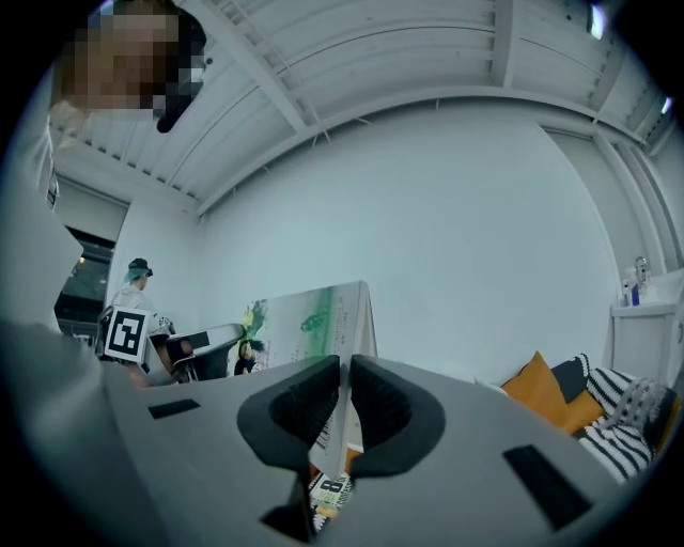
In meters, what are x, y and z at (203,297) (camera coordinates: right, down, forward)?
(-1.645, 0.244, 1.529)

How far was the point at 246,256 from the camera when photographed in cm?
131.0

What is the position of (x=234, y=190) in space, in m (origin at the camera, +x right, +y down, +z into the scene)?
(-1.385, -1.094, 1.668)

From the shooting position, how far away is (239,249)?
137.8 cm

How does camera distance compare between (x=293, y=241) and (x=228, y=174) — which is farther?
(x=228, y=174)

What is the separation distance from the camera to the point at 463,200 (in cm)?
75.2

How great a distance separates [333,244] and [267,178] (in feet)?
3.951

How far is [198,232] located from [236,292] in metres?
1.460

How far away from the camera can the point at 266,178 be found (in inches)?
57.57

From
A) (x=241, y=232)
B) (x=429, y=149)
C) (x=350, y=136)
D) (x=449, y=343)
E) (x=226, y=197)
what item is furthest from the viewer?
(x=226, y=197)

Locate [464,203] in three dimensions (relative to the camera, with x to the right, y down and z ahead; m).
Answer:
(0.691, -0.421, 0.748)

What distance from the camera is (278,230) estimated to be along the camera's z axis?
1.214 m

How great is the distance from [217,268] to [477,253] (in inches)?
87.35

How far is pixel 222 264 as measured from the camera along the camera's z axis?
4.787 feet

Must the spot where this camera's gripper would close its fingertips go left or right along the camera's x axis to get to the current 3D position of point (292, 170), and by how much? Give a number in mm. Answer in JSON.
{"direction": "left", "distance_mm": 482}

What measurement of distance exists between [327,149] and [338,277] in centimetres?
119.4

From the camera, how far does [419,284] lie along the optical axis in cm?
77.2

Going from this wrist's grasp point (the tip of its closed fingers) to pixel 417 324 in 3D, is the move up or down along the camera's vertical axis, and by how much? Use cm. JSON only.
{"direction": "down", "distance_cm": 18.2}

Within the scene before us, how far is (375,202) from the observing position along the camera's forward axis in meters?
0.950

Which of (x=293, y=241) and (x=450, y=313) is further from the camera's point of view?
(x=293, y=241)

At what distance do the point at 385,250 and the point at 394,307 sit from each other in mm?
313

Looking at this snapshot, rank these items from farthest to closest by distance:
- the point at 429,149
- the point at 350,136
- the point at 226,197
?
the point at 226,197 → the point at 350,136 → the point at 429,149

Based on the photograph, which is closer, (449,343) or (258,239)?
(449,343)

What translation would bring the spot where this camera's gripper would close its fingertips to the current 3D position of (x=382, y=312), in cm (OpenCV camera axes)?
(20.6, 13.3, 70.6)

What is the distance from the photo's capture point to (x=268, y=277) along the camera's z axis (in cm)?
115.2

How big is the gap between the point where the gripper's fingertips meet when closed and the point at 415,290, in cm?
76.4

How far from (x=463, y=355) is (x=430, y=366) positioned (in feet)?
0.565
